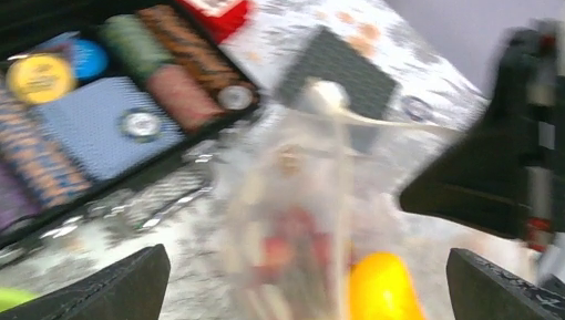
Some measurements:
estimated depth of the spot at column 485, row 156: 24.1 centimetres
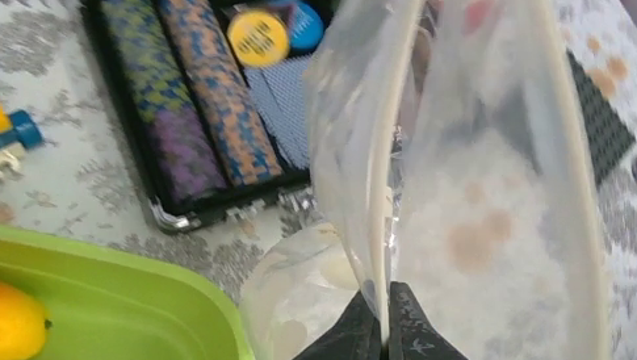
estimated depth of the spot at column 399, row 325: 10.6 centimetres
